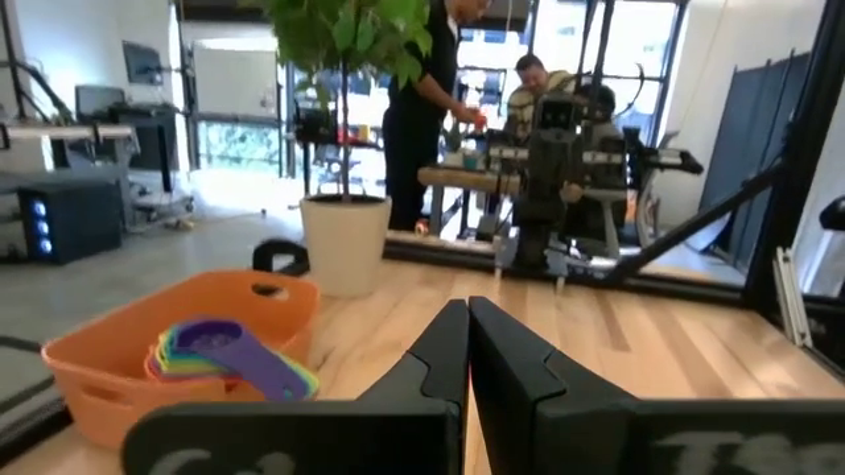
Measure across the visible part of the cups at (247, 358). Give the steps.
Real size ~ 13.0 cm
Edges: (158, 339), (312, 373)
Size in the image = sqrt((312 - 158)**2 + (373 - 339)**2) = 158 px
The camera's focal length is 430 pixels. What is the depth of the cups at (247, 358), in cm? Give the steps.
Depth = focal length * real size / size in the image = 430 * 13.0 / 158 = 35.4 cm
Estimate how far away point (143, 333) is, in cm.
39.8
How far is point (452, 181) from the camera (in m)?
2.33
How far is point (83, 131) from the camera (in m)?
3.81
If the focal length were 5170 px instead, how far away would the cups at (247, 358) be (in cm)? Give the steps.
Depth = focal length * real size / size in the image = 5170 * 13.0 / 158 = 425.4 cm
